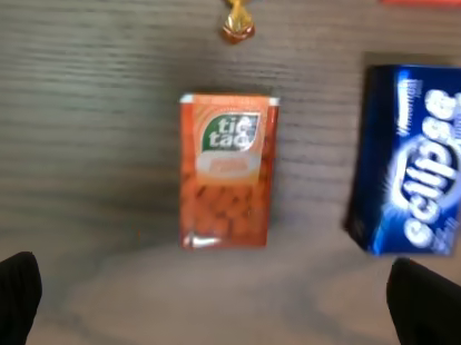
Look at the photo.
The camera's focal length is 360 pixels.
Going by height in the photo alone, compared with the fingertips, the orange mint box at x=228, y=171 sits higher.
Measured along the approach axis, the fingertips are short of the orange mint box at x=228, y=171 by 1.8 in.
